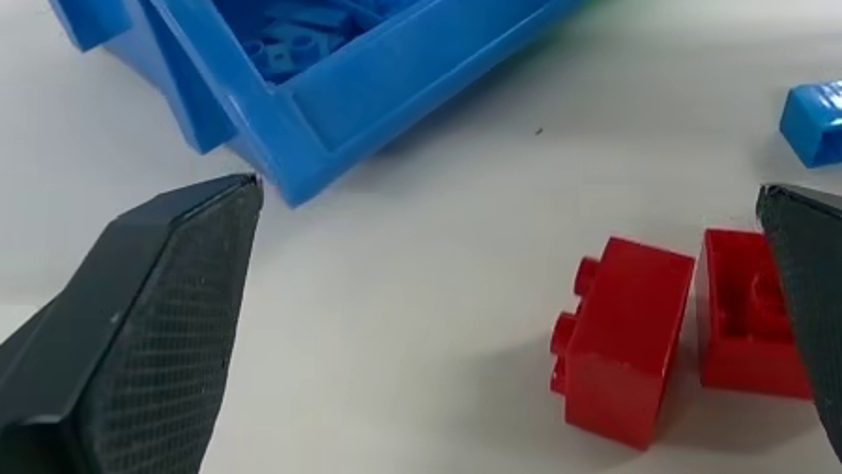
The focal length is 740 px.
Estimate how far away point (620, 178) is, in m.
0.224
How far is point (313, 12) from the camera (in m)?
0.287
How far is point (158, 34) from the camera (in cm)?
21.0
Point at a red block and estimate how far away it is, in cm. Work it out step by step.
Location: (616, 343)
Edges: (591, 432), (639, 243)
Span in the image = sqrt((639 - 591)**2 + (432 - 243)**2) = 195 px
Physical span ~ 4.3 cm
Depth = focal length * physical span / span in the image = 740 * 4.3 / 195 = 16.3 cm
